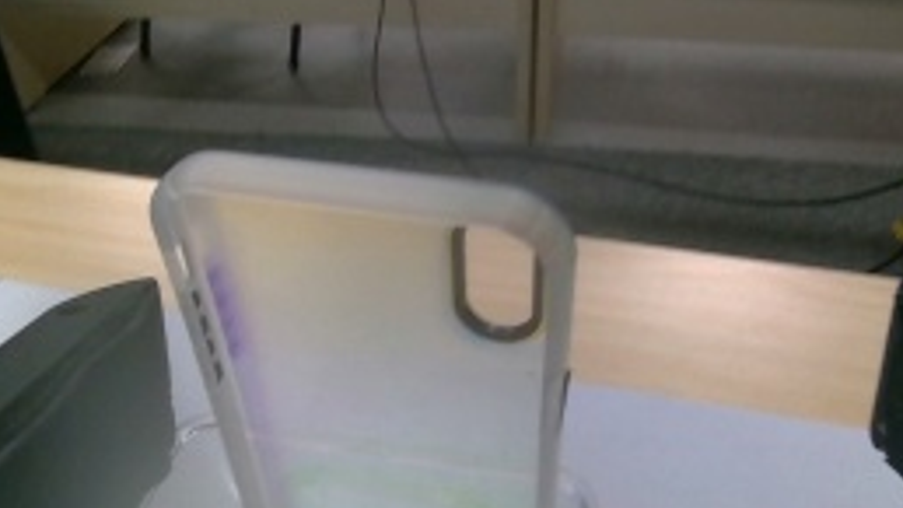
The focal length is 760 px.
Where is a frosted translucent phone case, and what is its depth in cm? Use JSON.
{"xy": [386, 397], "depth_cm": 15.8}
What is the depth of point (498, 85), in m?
1.768
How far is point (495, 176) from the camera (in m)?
1.533
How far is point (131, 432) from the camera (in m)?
0.082
